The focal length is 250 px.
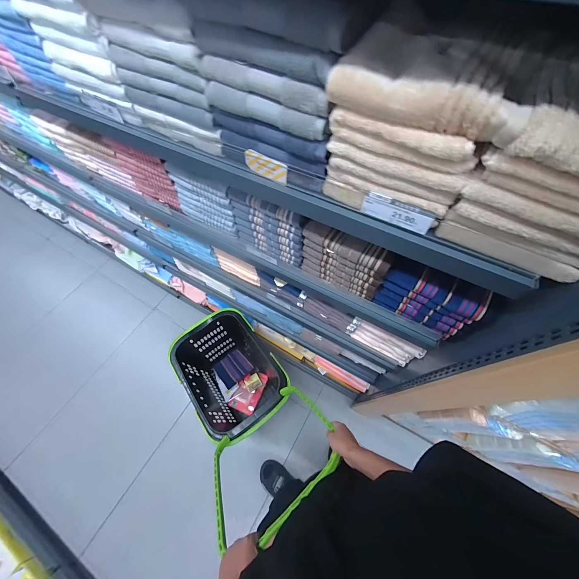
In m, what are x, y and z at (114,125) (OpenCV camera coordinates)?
(-0.393, -0.369, 0.565)

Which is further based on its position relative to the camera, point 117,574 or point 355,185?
point 117,574

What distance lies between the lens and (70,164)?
0.903 metres

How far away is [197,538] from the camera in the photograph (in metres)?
1.229

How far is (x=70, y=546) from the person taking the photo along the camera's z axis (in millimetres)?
1112

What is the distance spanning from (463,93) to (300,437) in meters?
1.431

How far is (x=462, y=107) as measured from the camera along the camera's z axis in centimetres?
24.0

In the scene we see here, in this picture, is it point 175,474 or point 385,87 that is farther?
point 175,474

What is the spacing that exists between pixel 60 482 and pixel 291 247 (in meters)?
1.839

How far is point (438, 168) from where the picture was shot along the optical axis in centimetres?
29.4

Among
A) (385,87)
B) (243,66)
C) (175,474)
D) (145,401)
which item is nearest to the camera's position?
(385,87)

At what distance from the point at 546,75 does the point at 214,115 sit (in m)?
0.422

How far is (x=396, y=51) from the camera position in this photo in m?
0.276

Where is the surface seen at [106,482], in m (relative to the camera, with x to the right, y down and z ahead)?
(-1.083, 1.141, 1.484)

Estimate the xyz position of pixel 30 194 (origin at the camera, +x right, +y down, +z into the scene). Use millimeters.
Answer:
(-1926, -702, 1869)

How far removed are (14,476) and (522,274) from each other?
214.9 cm

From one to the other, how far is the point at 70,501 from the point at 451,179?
82.36 inches

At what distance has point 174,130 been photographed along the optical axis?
491mm

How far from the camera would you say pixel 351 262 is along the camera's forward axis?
0.525 m

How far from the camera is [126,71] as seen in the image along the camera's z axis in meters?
0.443

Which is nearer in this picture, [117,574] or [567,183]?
[567,183]

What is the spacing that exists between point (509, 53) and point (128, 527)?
190.5 centimetres

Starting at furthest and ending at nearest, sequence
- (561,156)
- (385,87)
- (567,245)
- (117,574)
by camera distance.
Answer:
(117,574)
(567,245)
(385,87)
(561,156)
